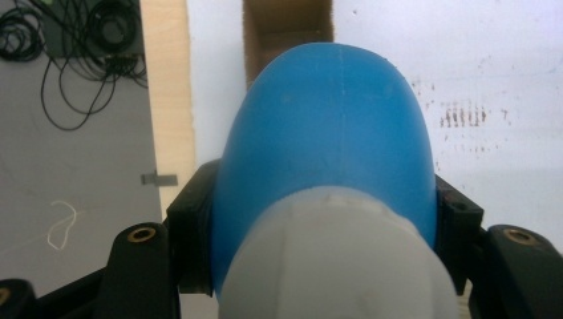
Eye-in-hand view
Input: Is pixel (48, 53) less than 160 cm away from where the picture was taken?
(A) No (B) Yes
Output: B
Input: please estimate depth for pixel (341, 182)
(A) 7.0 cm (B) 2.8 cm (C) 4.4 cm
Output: A
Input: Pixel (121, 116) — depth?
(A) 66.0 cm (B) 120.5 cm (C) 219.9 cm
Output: B
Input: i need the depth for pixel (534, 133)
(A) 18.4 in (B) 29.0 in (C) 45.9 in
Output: A
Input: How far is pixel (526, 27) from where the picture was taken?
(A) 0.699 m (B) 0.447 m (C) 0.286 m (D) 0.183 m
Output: B
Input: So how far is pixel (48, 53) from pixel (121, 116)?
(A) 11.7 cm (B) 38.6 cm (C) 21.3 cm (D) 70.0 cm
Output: B
